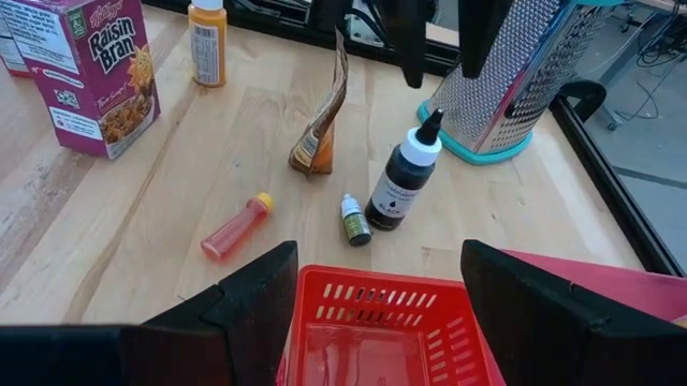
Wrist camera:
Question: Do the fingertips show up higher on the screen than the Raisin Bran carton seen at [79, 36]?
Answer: no

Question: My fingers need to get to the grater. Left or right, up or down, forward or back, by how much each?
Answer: 15 centimetres to the right, then 2 centimetres up, then 28 centimetres forward

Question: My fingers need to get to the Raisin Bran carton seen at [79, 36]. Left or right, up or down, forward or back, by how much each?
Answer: 18 centimetres to the left, then 7 centimetres up, then 14 centimetres forward

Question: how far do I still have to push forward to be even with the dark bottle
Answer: 15 centimetres

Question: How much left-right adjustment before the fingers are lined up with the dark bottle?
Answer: 4 centimetres to the right

